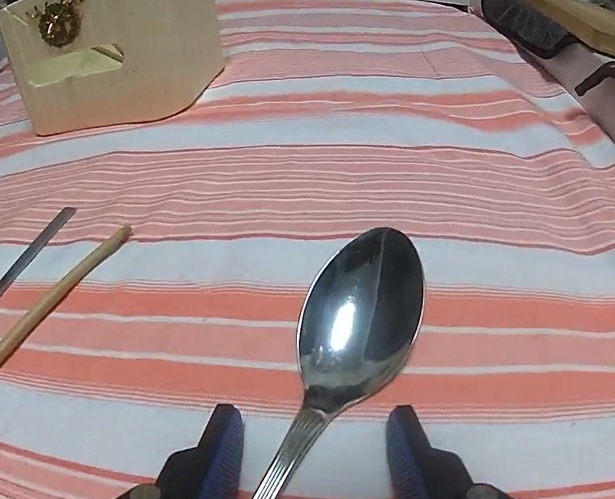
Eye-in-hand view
Camera-to-striped counter @ 525,255 range?
A) 27.7 cm
B) 16.9 cm
C) 6.3 cm
D) 10.3 cm
B
Estimate the distance from the camera to the large spoon @ 320,398.
A) 12.3 cm
B) 19.5 cm
A
how much further back is the beige utensil holder @ 114,49 compared to the spot at 298,397
A) 6.5 cm
B) 12.3 cm
B
Along the viewing direction, how far away is the spot at 551,111?
A) 26.9 cm
B) 173.9 cm
C) 93.4 cm
D) 50.1 cm
A
How far are the beige utensil holder @ 114,49 and the spot at 173,363 from each other?
A) 23.4 cm
B) 11.0 cm
A
how far behind the spot at 329,414, depth-wise, is the spot at 4,26?
A) 6.5 cm
B) 11.1 cm
B
I'd like the distance from the camera to the spot at 173,363.
A) 14.2 cm
B) 6.4 cm
C) 2.9 cm
D) 31.1 cm
A
